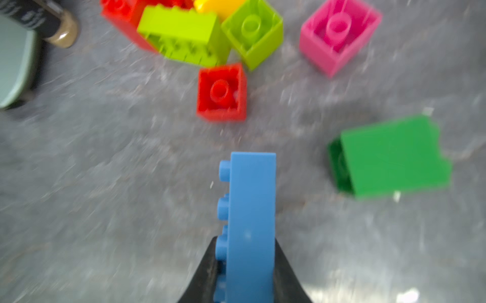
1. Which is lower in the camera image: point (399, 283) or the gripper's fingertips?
Point (399, 283)
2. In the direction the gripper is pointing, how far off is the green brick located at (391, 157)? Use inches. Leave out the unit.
0.4
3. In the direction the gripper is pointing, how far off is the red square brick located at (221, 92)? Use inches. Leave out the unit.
2.6
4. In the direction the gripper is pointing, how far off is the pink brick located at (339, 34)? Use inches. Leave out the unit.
2.6
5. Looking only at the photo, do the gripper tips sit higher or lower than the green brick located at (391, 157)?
Lower
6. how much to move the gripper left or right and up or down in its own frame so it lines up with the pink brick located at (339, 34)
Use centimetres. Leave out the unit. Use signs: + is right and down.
6.3, -10.2
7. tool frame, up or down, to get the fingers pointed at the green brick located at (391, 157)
up
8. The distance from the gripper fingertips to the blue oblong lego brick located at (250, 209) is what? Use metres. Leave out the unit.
0.040
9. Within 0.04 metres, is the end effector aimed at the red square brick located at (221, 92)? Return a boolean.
False
